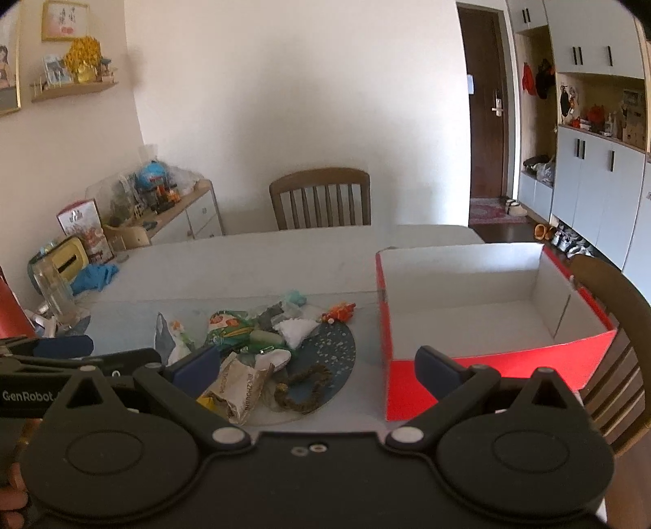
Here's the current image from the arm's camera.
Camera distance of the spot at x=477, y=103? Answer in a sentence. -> Along the camera's viewing axis, the spot at x=477, y=103 is 233.7 cm out.
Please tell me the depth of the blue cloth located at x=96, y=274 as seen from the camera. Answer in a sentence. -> The z-distance from the camera to the blue cloth located at x=96, y=274 is 69.7 cm.
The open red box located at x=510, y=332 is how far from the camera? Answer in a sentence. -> The open red box located at x=510, y=332 lies at roughly 38.7 cm from the camera.
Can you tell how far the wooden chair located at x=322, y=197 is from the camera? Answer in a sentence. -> The z-distance from the camera to the wooden chair located at x=322, y=197 is 137.7 cm.
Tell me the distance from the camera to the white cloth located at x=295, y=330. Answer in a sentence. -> The distance from the camera to the white cloth located at x=295, y=330 is 43.8 cm.
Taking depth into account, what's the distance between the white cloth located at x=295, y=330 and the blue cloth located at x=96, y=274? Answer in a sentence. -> The estimated distance from the blue cloth located at x=96, y=274 to the white cloth located at x=295, y=330 is 66.4 cm.
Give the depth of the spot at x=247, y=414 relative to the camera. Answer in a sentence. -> From the viewpoint of this photo, the spot at x=247, y=414 is 32.8 cm away.
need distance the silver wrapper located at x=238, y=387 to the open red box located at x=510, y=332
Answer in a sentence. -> The distance from the silver wrapper located at x=238, y=387 to the open red box located at x=510, y=332 is 39.1 cm.
